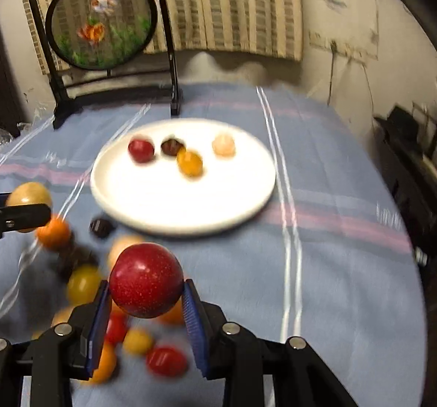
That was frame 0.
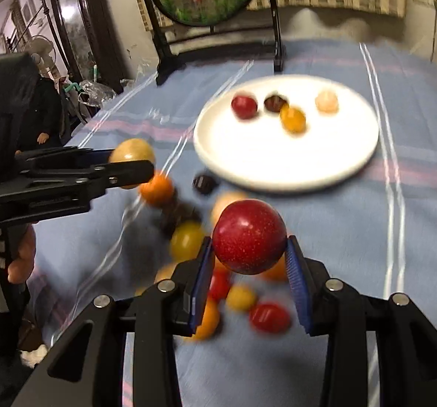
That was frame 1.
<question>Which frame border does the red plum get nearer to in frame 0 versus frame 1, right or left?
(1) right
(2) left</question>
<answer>2</answer>
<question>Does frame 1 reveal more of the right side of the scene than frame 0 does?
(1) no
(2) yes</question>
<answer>1</answer>
